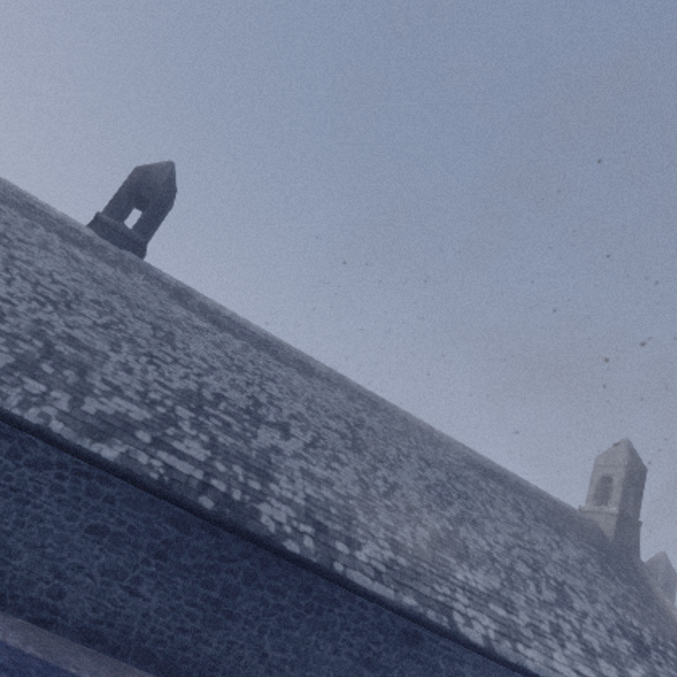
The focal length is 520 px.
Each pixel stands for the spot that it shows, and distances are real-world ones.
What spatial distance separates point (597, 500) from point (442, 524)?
11.7 m

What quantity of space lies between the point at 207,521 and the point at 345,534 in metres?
3.47

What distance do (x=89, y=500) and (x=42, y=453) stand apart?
124 cm

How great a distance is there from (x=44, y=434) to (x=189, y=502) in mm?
2998

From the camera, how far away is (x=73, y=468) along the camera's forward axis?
9.55 metres

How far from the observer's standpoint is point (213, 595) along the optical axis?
10073 mm

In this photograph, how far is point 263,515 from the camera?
11.1m

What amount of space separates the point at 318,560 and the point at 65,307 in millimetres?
8775

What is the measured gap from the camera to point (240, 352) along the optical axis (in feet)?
54.5

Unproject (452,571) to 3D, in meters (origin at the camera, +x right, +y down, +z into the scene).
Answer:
(2.85, 5.93, 13.52)

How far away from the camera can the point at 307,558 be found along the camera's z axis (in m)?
10.8

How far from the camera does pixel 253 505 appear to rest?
1110cm

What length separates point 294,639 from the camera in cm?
1051

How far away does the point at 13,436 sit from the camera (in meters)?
9.27

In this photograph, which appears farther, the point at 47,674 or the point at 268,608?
the point at 268,608

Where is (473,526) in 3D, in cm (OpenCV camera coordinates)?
(400, 566, 1599)

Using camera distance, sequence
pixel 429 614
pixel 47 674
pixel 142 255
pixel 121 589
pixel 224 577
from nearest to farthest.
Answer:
pixel 47 674, pixel 121 589, pixel 224 577, pixel 429 614, pixel 142 255

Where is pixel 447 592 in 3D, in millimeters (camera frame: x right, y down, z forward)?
(2563, 6088, 12734)

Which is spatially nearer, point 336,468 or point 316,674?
point 316,674

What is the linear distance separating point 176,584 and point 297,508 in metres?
3.07

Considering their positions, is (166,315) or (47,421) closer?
(47,421)

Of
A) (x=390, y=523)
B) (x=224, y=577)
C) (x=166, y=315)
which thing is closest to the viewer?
(x=224, y=577)

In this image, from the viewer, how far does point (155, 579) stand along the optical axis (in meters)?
9.72
